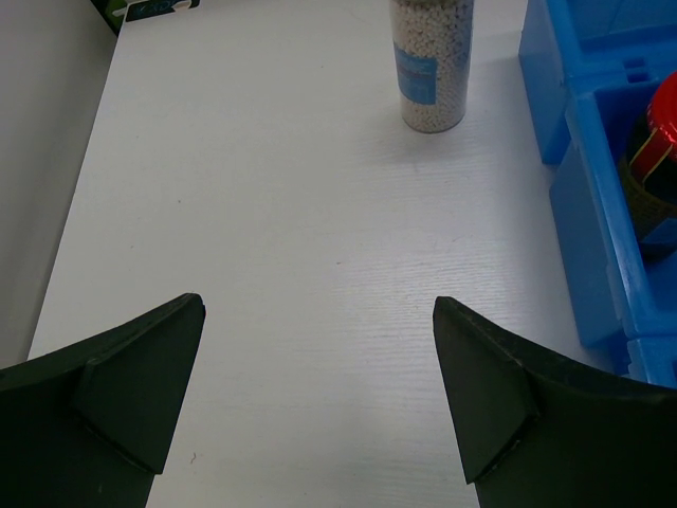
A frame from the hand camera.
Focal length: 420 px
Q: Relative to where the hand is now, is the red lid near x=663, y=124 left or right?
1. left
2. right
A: 2
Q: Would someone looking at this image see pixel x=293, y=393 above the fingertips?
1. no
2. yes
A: 1
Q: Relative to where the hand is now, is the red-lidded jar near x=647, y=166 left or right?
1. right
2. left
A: 1
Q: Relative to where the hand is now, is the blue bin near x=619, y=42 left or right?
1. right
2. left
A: 1
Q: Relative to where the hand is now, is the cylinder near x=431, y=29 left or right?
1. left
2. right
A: 2
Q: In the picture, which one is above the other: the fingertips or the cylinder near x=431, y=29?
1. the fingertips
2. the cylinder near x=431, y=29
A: 2
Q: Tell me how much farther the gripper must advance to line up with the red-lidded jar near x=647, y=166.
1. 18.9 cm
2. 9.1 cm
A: 2
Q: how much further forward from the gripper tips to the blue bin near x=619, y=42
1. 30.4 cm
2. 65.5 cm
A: 1
